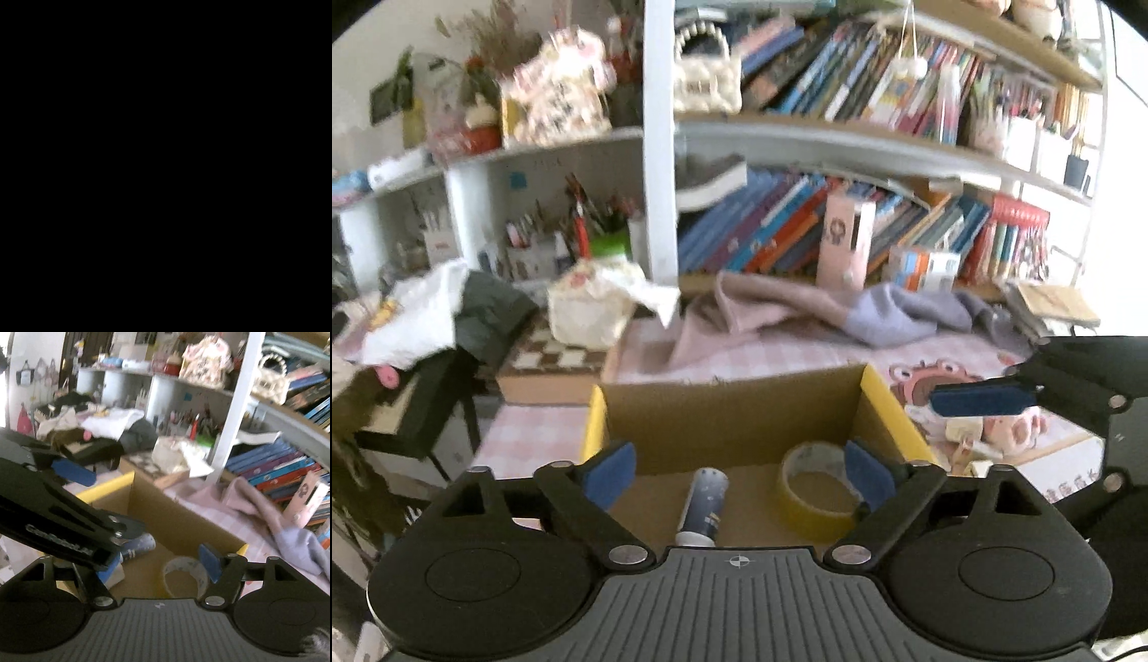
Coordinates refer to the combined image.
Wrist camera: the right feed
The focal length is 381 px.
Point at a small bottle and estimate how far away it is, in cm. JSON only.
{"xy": [703, 507], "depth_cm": 29.3}
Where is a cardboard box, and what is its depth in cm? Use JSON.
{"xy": [736, 408], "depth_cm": 31.9}
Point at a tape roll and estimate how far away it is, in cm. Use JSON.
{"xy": [817, 492], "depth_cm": 33.9}
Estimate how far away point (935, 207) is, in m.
0.625
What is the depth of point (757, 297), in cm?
55.2
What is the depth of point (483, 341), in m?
0.488
